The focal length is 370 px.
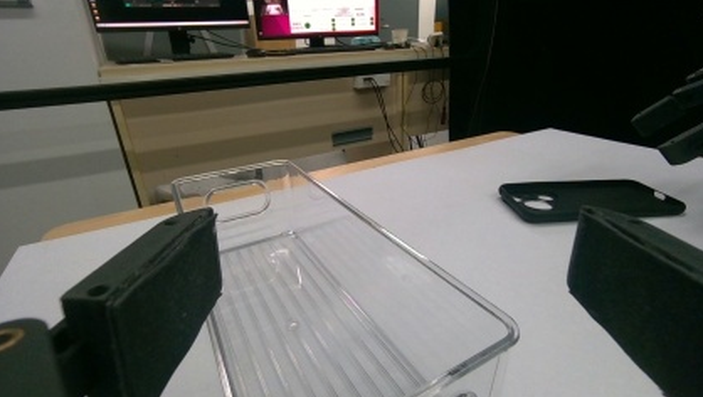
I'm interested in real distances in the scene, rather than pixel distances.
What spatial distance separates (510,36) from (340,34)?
0.827 meters

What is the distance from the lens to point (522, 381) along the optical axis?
0.641 ft

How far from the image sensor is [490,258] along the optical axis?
0.997 ft

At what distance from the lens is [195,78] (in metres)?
1.020

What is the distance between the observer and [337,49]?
69.18 inches

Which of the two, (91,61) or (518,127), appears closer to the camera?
(91,61)

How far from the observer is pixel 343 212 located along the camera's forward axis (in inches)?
9.40

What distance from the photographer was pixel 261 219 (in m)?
0.349

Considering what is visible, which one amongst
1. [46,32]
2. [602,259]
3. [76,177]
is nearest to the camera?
[602,259]

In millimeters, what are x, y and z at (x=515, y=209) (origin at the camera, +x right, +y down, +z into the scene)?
(168, 11, 372)

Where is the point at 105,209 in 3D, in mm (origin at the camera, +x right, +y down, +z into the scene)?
(-855, 38, 1256)

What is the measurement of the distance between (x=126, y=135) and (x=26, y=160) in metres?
0.283

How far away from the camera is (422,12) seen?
2.567 metres

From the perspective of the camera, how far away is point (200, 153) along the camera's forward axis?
1.381 metres

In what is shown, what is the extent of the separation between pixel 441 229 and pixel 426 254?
5.0 cm

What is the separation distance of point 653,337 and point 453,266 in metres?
0.236

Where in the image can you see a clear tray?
(333, 308)

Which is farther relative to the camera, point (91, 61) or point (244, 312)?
point (91, 61)
